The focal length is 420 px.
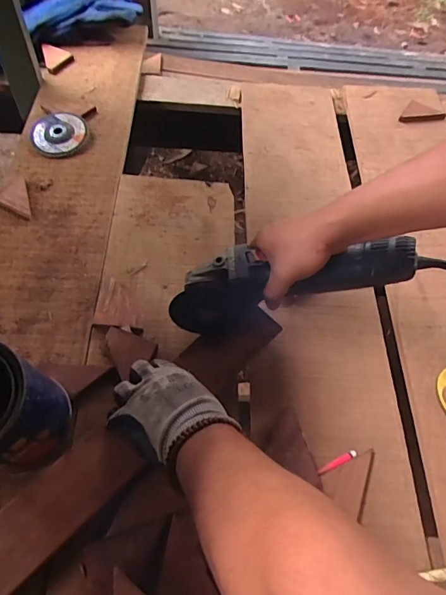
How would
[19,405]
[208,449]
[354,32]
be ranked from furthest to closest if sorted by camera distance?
[354,32] → [19,405] → [208,449]

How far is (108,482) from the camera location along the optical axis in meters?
0.43

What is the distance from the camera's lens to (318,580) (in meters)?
0.15

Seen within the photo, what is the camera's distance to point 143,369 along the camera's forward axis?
17.08 inches

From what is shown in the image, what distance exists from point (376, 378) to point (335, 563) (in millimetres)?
407

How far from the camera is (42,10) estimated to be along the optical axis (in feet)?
2.84

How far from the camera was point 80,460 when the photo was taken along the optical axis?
43.5 cm

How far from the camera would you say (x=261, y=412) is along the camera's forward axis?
493mm

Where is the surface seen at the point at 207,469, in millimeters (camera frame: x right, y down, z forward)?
(-10, 112, 274)

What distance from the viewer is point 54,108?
75.4cm

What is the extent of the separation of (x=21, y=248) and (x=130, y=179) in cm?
20.5

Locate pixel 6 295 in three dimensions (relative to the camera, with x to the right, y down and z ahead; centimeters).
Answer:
(-28.5, -0.2, 55.6)

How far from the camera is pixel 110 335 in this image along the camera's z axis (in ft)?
1.74

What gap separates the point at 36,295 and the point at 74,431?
198 millimetres

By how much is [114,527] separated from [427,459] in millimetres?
350

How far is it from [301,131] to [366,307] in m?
0.38

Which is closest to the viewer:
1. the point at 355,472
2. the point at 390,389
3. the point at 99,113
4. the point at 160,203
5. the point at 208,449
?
the point at 208,449

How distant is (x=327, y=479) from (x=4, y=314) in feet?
1.45

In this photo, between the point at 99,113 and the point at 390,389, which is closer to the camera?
the point at 390,389

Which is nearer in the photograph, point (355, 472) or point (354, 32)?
point (355, 472)

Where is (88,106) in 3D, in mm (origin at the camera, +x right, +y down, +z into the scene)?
(-245, -348, 769)

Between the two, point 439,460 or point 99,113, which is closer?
point 439,460

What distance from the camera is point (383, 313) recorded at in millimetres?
585
